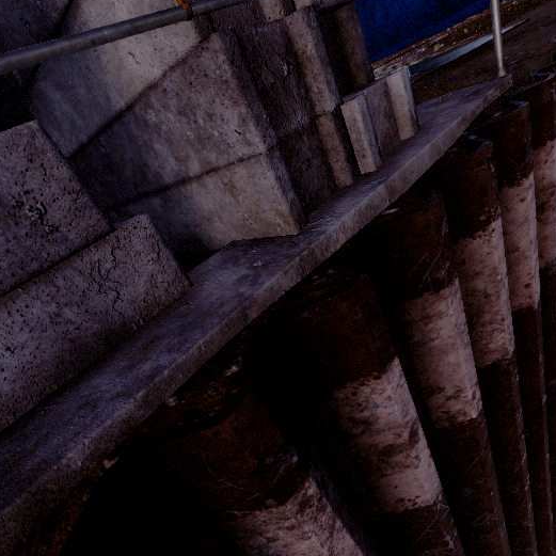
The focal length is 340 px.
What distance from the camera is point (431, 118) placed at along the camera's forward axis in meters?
2.15

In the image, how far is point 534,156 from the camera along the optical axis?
2.12 m

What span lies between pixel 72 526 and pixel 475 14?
62.7 feet

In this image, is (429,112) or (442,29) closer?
(429,112)

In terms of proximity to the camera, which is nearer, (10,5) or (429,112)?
(10,5)

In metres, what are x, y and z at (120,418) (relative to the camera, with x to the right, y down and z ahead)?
(-0.41, 0.37, 0.88)

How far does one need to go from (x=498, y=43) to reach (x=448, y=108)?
2.00 feet

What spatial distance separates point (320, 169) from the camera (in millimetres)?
1625

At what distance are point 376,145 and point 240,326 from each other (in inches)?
47.0

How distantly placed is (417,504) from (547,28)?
5130 mm

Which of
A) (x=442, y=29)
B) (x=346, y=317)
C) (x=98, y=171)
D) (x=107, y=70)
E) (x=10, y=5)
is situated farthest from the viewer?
(x=442, y=29)

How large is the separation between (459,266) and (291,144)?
3.32 feet

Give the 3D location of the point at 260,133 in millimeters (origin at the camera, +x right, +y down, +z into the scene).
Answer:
(-60, -511, 1262)

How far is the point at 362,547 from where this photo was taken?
3.85 ft

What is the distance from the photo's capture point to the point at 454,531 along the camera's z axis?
1689mm

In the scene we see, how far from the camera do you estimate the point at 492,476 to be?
200 cm

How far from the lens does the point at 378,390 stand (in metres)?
1.15

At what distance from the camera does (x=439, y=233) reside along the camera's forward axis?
1282mm

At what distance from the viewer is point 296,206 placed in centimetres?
143

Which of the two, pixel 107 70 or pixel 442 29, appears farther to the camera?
pixel 442 29

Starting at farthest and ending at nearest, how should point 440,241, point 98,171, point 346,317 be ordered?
1. point 98,171
2. point 440,241
3. point 346,317

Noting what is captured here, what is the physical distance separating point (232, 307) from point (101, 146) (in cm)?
148

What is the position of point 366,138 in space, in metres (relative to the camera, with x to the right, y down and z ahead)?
(0.42, -0.66, 1.67)
